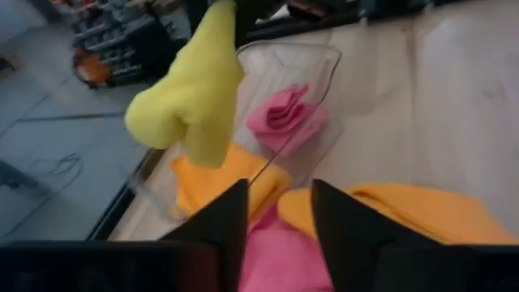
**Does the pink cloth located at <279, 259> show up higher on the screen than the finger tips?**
no

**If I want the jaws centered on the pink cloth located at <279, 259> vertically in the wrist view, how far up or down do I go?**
10.8 cm down

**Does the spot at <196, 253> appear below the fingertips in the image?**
yes

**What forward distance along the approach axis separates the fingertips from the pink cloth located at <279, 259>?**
7.9 cm

